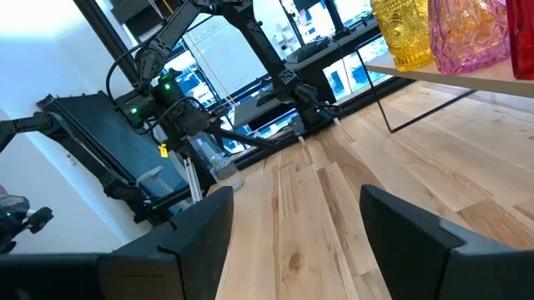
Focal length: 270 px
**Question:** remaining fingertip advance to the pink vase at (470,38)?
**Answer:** 14.9 cm

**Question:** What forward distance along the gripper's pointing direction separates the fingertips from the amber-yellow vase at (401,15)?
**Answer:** 25.0 cm

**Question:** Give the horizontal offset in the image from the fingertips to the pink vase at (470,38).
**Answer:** right 15.5 cm

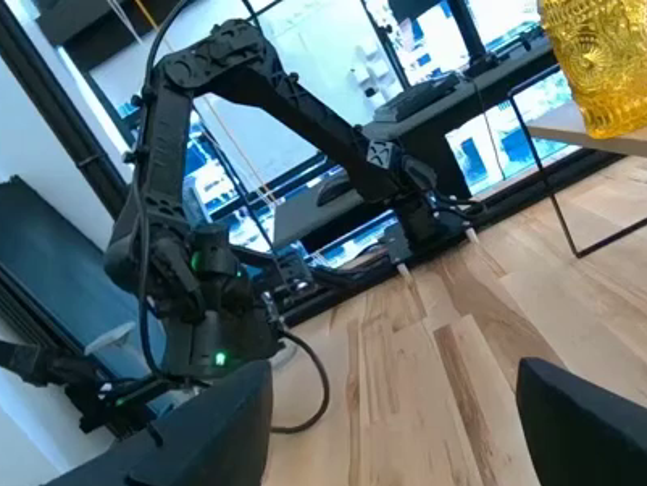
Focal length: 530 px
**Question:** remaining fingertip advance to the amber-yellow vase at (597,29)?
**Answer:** 25.1 cm

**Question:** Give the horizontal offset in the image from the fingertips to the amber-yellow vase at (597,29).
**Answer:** right 13.8 cm

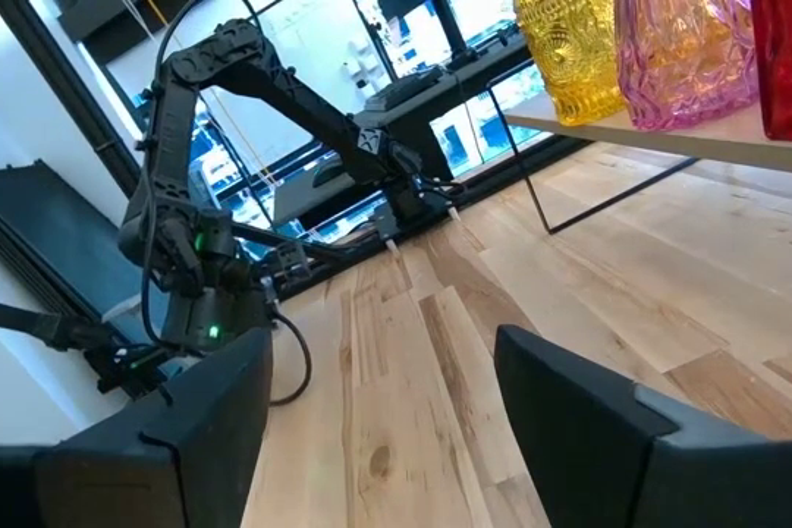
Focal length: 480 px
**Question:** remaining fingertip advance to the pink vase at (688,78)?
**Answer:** 14.8 cm

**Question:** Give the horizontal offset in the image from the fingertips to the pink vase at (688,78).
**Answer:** right 15.6 cm

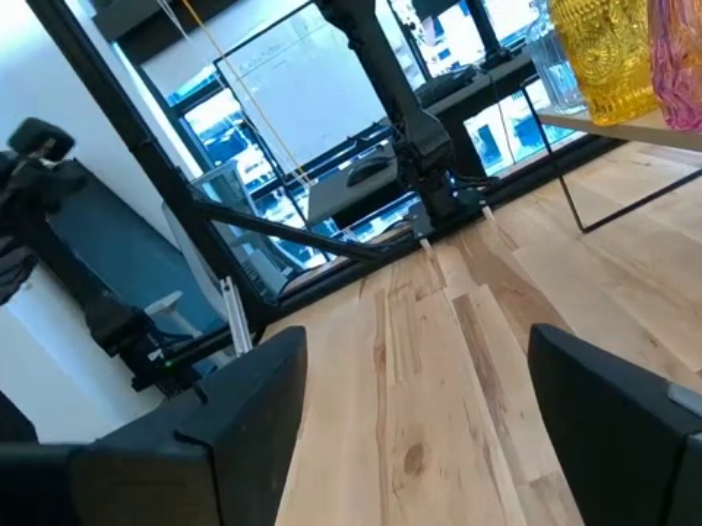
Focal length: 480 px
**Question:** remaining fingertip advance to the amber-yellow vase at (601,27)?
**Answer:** 25.1 cm

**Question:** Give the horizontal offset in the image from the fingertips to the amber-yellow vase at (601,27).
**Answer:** right 13.8 cm

